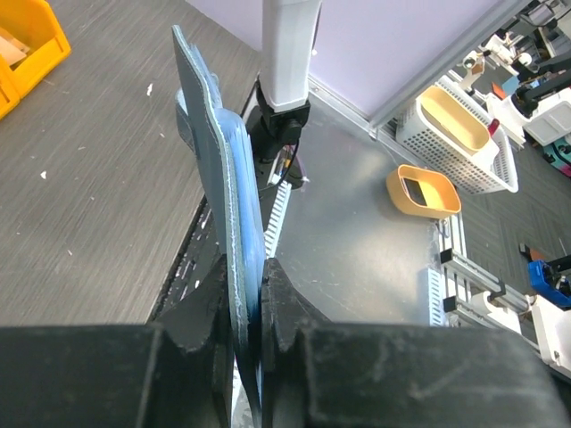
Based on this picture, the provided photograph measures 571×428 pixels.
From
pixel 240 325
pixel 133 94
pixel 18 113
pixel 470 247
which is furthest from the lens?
pixel 470 247

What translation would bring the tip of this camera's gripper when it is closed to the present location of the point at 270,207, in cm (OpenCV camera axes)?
(-0.9, -3.0, 48.5)

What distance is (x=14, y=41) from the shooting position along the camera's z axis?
0.487m

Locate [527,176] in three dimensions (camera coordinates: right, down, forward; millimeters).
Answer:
(2338, -358, 3932)

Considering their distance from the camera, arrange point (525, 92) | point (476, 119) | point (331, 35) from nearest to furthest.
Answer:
1. point (331, 35)
2. point (476, 119)
3. point (525, 92)

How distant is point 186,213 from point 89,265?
0.499ft

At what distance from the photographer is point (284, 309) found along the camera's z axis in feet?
0.297

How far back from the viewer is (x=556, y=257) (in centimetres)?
340.7

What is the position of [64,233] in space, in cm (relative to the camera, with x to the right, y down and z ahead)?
(-26.0, 2.3, 43.0)

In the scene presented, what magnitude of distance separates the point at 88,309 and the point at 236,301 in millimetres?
377

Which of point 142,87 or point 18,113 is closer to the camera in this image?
point 18,113

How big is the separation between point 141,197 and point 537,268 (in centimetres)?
323.6

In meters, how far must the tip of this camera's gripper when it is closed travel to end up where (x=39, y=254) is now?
0.365

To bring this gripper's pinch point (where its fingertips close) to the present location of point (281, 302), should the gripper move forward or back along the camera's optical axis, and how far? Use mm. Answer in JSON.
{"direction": "back", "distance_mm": 53}

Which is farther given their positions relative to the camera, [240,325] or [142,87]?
[142,87]

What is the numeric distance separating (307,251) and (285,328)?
56.4cm

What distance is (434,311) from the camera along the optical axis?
0.751 meters

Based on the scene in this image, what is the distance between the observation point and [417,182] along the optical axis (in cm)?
90.5

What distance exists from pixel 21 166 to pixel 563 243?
4.244m

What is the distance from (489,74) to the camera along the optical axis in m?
1.344

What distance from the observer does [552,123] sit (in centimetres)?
416.3

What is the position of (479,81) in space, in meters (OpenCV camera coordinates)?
(0.643, -0.442, 1.340)

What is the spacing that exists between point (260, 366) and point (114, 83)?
1.926ft

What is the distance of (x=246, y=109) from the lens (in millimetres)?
718

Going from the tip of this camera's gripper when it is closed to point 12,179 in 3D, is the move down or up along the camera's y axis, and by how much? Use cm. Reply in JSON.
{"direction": "up", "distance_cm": 5.9}

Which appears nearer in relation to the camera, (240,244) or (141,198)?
(240,244)

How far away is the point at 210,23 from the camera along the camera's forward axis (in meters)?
0.781
